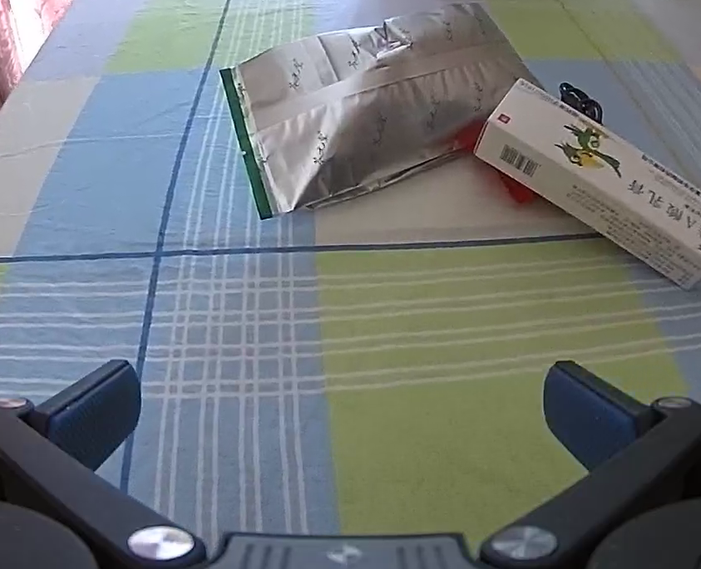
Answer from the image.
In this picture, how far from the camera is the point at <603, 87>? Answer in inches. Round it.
15

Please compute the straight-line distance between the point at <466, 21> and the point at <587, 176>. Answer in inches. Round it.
5

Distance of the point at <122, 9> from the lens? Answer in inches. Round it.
18

